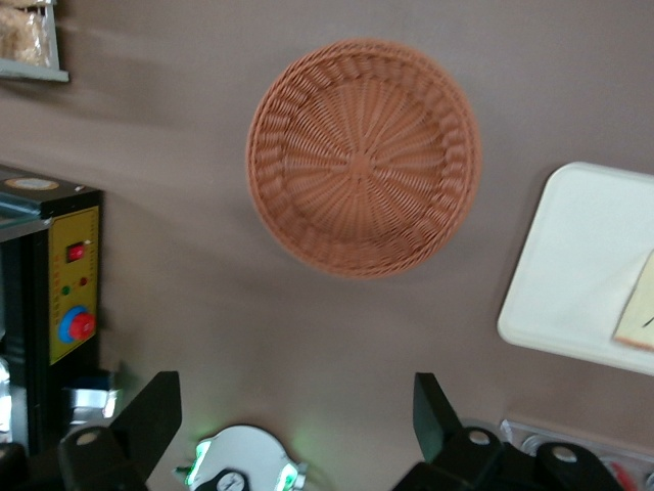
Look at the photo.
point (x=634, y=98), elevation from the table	0 cm
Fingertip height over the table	43 cm
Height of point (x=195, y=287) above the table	0 cm
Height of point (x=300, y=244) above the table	4 cm
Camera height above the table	56 cm
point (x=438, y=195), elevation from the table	2 cm
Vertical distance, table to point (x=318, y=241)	3 cm
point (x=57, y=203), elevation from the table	10 cm
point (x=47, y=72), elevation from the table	4 cm
